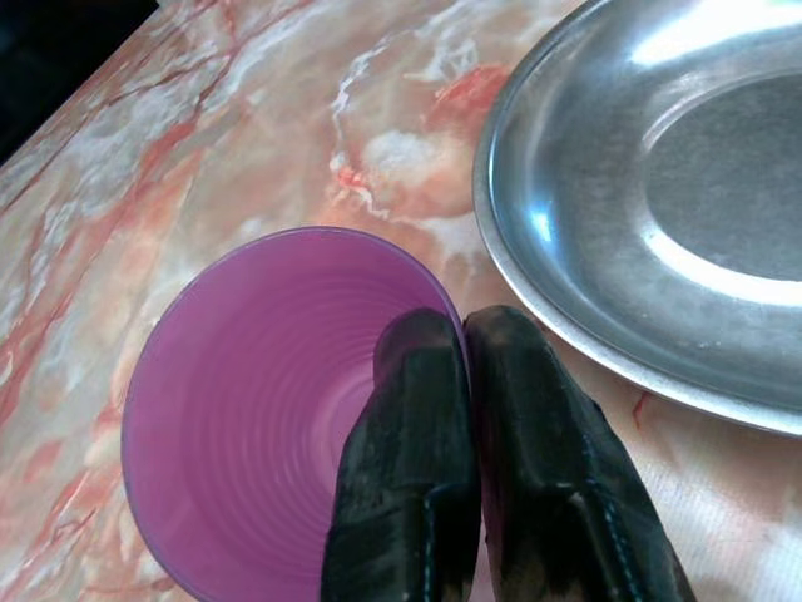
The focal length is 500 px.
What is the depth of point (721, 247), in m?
0.160
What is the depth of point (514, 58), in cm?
26.5
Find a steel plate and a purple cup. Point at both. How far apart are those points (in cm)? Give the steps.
Steel plate: pixel (652, 187), depth ≈ 18.2 cm
Purple cup: pixel (270, 401), depth ≈ 15.0 cm
Difference in the image plane ≈ 15.1 cm
Depth difference = 18.2 - 15.0 = 3.2 cm
Straight-line distance = sqrt(difference in the image plane^2 + depth difference^2) = sqrt(15.1^2 + 3.2^2) = 15.4 cm
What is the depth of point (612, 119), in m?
0.200
